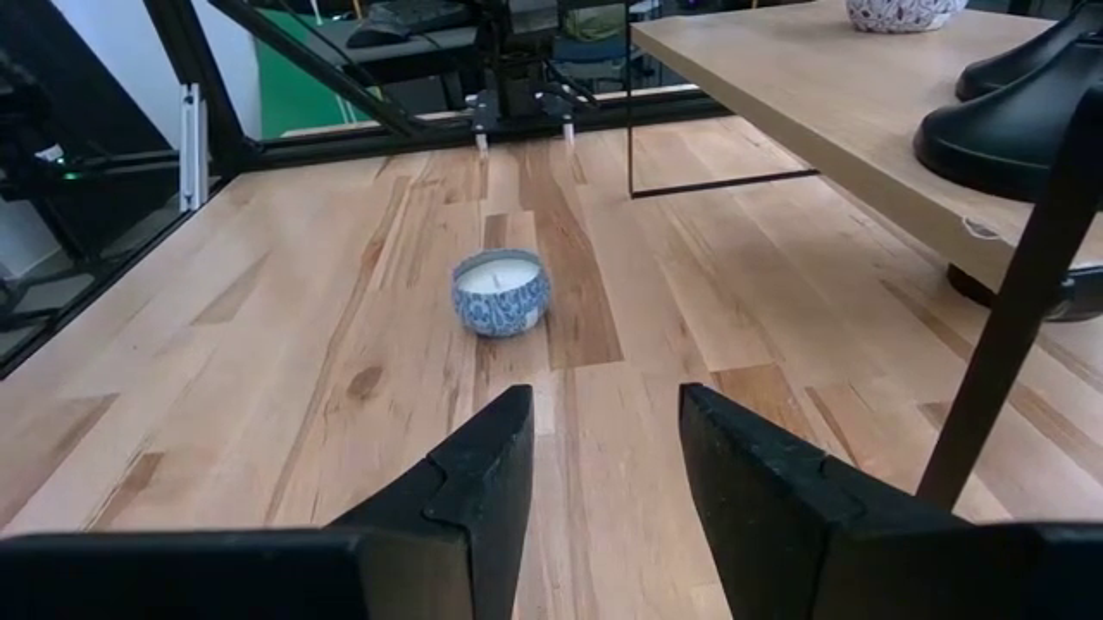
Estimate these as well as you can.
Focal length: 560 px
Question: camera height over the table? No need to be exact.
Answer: ~21 cm

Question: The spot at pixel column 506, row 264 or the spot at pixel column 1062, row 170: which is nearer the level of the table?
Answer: The spot at pixel column 506, row 264

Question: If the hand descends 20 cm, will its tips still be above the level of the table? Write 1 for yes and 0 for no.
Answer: 0

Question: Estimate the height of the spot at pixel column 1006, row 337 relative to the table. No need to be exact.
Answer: ~13 cm

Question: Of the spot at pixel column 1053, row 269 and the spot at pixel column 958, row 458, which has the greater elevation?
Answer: The spot at pixel column 1053, row 269

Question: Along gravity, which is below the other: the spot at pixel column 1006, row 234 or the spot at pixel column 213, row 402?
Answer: The spot at pixel column 213, row 402

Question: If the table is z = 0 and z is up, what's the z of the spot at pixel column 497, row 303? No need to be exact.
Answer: ~3 cm

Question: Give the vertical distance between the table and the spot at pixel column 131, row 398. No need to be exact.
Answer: ~0 cm

